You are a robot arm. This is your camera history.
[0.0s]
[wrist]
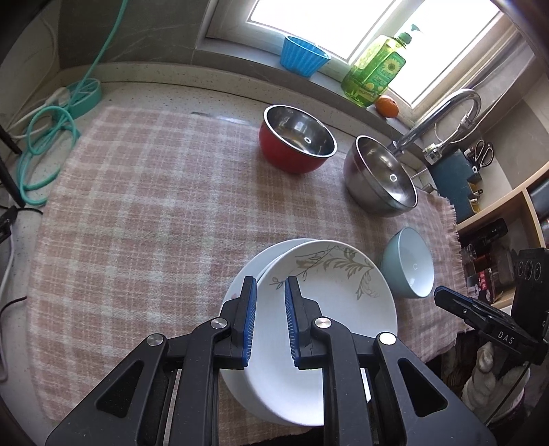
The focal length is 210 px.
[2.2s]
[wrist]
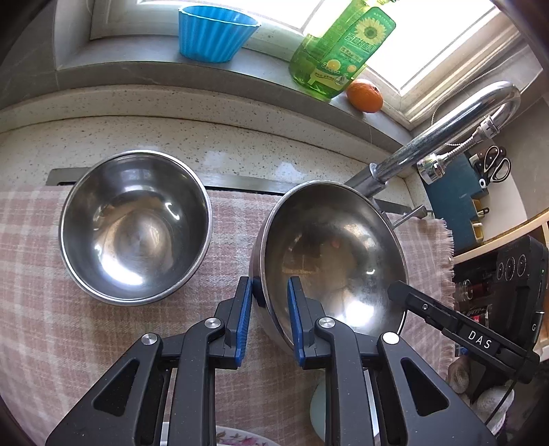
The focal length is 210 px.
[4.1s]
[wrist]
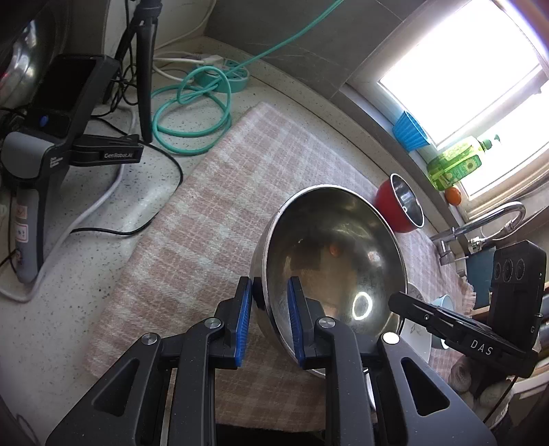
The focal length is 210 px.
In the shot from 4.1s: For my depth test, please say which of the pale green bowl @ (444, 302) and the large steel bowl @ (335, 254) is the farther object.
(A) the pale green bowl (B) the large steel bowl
A
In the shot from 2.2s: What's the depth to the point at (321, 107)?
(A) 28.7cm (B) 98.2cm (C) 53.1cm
A
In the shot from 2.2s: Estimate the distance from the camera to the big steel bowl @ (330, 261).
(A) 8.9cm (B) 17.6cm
B
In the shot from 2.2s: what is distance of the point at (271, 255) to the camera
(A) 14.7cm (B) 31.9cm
A
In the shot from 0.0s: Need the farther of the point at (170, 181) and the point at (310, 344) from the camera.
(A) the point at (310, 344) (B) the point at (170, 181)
B
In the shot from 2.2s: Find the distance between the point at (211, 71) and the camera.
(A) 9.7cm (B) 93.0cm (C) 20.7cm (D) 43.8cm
C
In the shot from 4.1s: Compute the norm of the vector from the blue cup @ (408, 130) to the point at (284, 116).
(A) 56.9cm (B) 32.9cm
B
